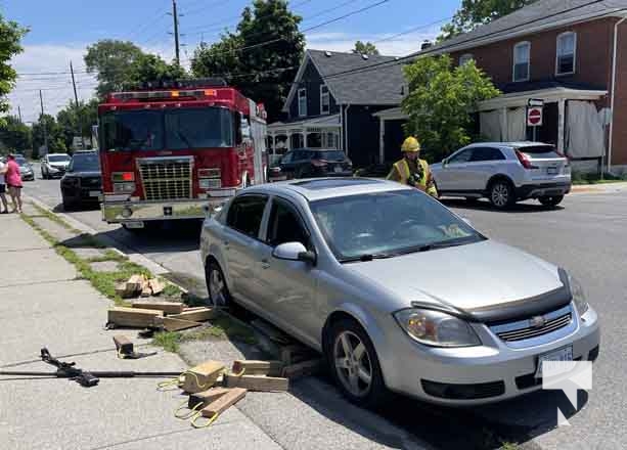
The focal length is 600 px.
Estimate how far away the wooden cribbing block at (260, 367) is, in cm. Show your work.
Edge pixels: (232, 366), (282, 368)
True size ≈ 38.1 cm
Size in the image = √((282 - 232)² + (368 - 366)²) = 50 px
Distance = focal length · true size / size in the image = 600 · 38.1 / 50 = 457.2 cm
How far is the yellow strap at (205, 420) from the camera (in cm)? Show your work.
Edge pixels: (191, 418), (216, 420)
True size ≈ 16.0 cm
Size in the image = √((216 - 191)² + (420 - 418)²) = 25 px
Distance = focal length · true size / size in the image = 600 · 16.0 / 25 = 384.0 cm
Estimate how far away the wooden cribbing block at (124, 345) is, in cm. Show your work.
Edge pixels: (114, 345), (134, 345)
True size ≈ 16.5 cm
Size in the image = 134 - 114 = 20 px
Distance = focal length · true size / size in the image = 600 · 16.5 / 20 = 495.0 cm
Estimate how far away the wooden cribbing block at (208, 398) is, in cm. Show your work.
Edge pixels: (187, 401), (230, 389)
True size ≈ 30.3 cm
Size in the image = √((230 - 187)² + (401 - 389)²) = 45 px
Distance = focal length · true size / size in the image = 600 · 30.3 / 45 = 404.0 cm
